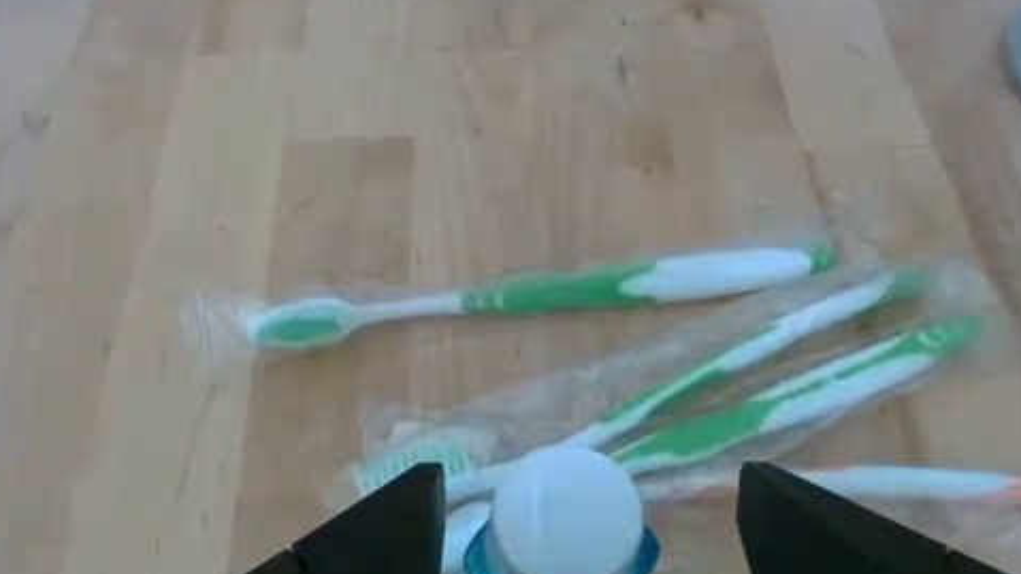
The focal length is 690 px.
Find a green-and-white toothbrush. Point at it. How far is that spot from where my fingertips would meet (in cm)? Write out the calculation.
Where the fingertips would meet: pixel (590, 486), depth ~ 11.0 cm
Green-and-white toothbrush: pixel (314, 323), depth ~ 20.7 cm
Ahead = object depth - fingertip depth = 20.7 - 11.0 = 9.7 cm
Right of the fingertips ~ -7.4 cm
Down from the fingertips ~ -3.2 cm
Total distance = sqrt(ahead**2 + right**2 + down**2) = sqrt(9.7**2 + (-7.4)**2 + (-3.2)**2) = 12.6 cm
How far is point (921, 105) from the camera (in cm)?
25.2
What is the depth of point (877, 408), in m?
0.200
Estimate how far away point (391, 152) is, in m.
0.249
